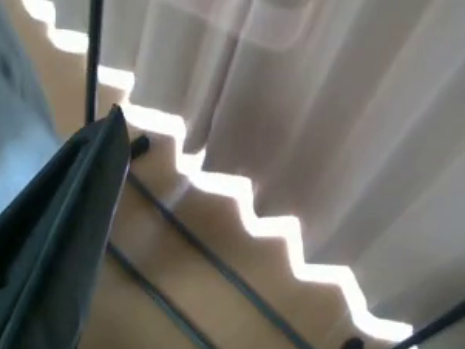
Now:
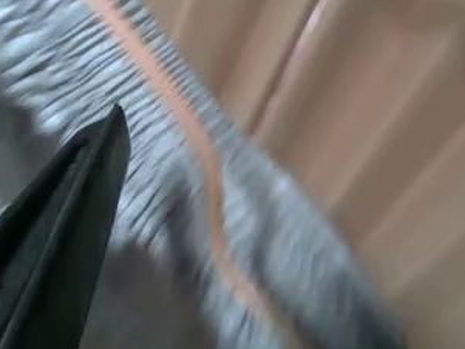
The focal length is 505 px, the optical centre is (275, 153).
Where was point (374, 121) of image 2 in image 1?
[350, 1]
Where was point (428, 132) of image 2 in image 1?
[400, 4]
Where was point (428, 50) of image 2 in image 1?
out of view
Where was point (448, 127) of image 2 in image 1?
out of view
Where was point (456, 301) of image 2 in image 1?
[441, 169]
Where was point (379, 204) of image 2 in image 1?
[363, 83]
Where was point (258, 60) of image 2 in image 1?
out of view
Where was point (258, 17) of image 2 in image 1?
out of view
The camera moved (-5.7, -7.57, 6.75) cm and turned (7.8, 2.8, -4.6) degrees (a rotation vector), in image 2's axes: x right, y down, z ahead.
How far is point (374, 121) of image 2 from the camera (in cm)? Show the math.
Same point in image 1: (350, 1)
Lens distortion: small
Without the rotation = (350, 1) rotated by (-7.8, -2.8, 4.6) degrees = (332, 79)
Shift in x = 332 − 374 = -42 px
Pixels from centre = 332 − 275 = 57 px
Depth = (focal length × move right − pixels from centre × move ahead) ÷ shift = (505 × (-5.7) − 57 × 6.75) ÷ (-42) = (-2878.5 − 384.75) ÷ (-42) = -3263.25 ÷ (-42) = 77.7 cm
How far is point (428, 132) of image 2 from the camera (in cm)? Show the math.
Same point in image 1: (400, 4)
Lens distortion: small
Without the rotation = (400, 4) rotated by (-7.8, -2.8, 4.6) degrees = (379, 86)
Shift in x = 379 − 428 = -49 px
Pixels from centre = 379 − 275 = 104 px
Depth = (focal length × move right − pixels from centre × move ahead) ÷ shift = (505 × (-5.7) − 104 × 6.75) ÷ (-49) = (-2878.5 − 702) ÷ (-49) = -3580.5 ÷ (-49) = 73.1 cm
